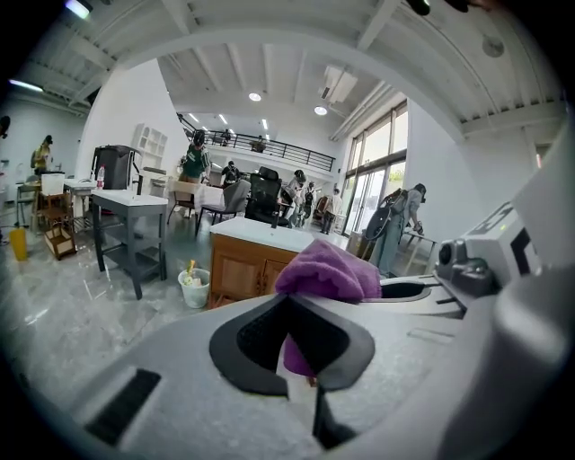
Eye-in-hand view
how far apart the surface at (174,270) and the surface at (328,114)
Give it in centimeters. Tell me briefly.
Straight line: 717 centimetres.

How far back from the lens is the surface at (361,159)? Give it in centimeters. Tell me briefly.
435 centimetres.

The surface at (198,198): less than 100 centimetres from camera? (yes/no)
No

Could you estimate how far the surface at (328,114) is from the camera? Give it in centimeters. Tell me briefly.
About 483 centimetres from the camera.

